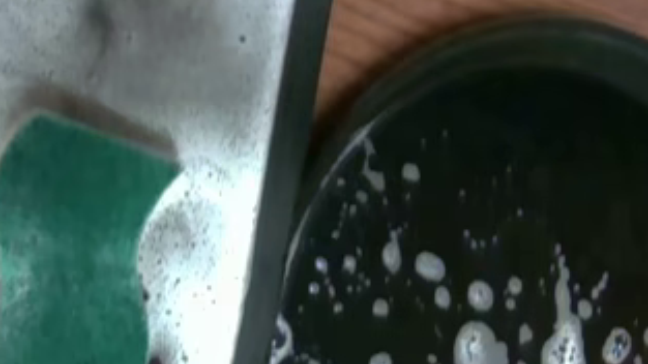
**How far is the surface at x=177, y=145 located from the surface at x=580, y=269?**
~226 millimetres

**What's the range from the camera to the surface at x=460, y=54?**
~354 millimetres

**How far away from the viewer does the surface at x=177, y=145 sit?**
~295 millimetres

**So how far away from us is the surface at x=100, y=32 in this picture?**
~287 millimetres

